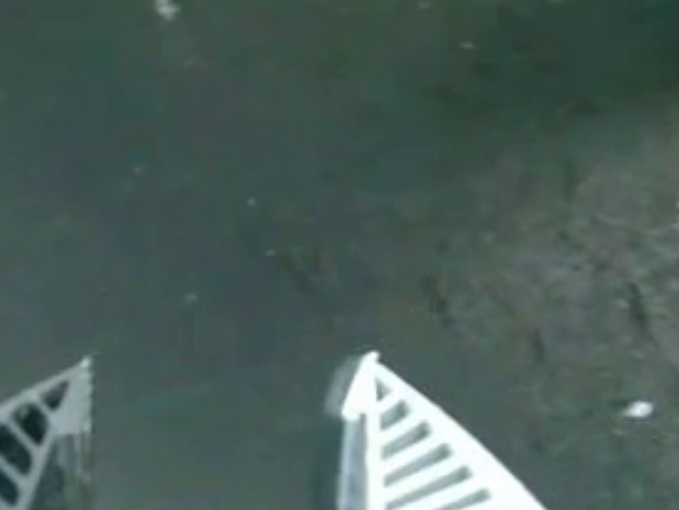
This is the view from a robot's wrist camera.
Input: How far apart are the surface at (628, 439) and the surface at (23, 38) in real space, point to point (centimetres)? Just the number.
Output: 17.4
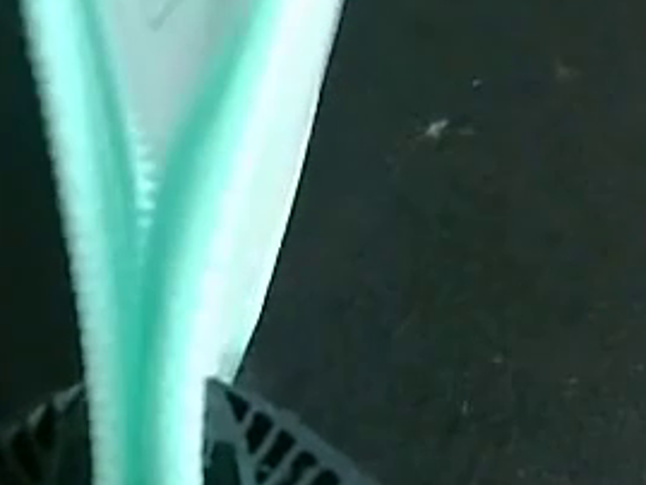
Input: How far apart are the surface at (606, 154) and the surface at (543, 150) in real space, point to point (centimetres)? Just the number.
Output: 1.8
